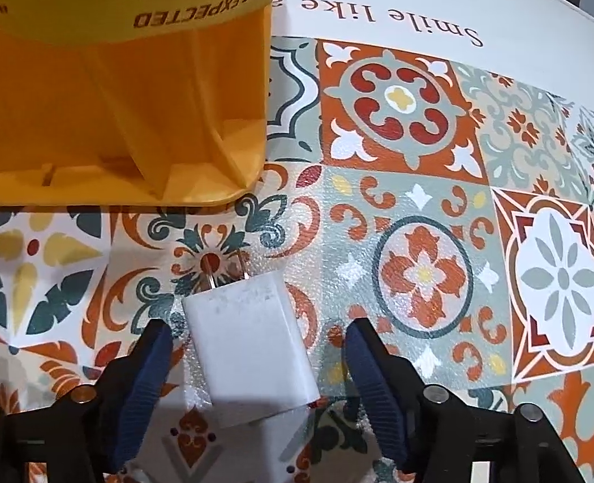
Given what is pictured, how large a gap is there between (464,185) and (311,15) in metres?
0.154

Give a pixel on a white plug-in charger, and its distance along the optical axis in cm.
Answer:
[246, 334], 10.9 cm

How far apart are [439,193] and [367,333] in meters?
0.089

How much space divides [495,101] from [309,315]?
18.6 cm

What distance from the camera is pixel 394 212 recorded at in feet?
0.507

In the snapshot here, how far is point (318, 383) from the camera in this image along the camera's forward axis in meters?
0.127

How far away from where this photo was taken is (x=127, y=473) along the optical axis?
0.105 meters

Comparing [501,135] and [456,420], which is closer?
[456,420]

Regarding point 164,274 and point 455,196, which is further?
point 455,196

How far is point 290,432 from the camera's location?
0.119 meters

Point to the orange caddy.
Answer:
[54, 90]

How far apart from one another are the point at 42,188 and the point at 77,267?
4.2cm

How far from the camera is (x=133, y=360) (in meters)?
0.085

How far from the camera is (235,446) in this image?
0.115 m

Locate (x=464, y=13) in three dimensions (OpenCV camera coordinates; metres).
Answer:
(0.156, -0.198, 0.235)

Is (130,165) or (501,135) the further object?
(501,135)

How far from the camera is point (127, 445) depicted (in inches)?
2.58

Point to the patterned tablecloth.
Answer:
(557, 277)

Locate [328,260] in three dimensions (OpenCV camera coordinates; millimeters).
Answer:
(13, 8, 145)

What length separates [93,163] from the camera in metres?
0.131
